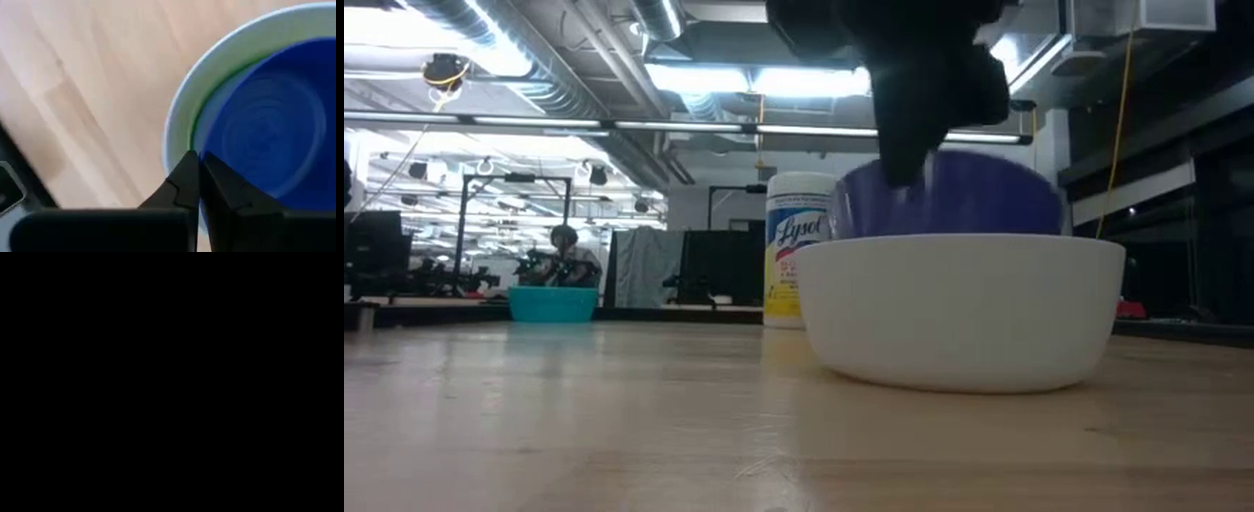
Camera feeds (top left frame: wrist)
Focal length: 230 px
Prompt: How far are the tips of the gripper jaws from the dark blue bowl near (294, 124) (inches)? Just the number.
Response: 3.4

